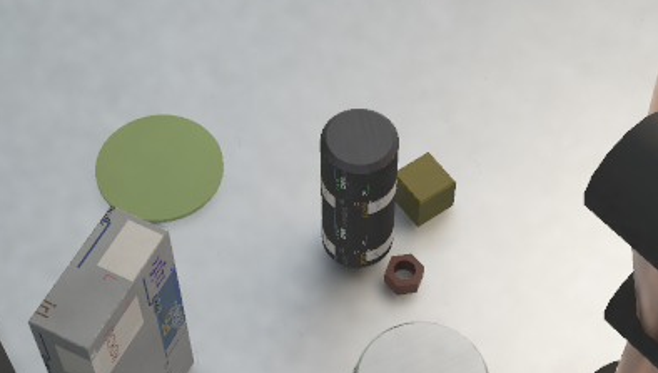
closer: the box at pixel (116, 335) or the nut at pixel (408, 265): The box.
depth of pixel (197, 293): 40.9in.
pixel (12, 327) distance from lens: 40.4in.
